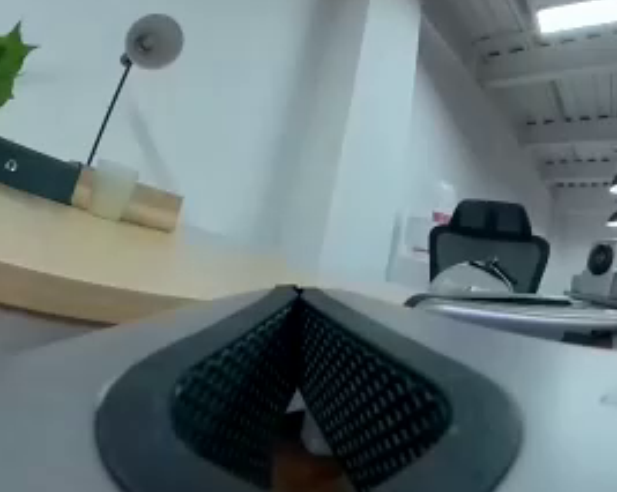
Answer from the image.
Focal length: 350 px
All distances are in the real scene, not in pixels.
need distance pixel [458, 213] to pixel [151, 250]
approx 4.6 ft
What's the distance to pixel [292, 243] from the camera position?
About 5.0 ft from the camera.
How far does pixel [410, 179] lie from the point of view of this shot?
The depth is 7.8 ft.
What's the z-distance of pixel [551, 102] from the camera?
11.7 ft from the camera.
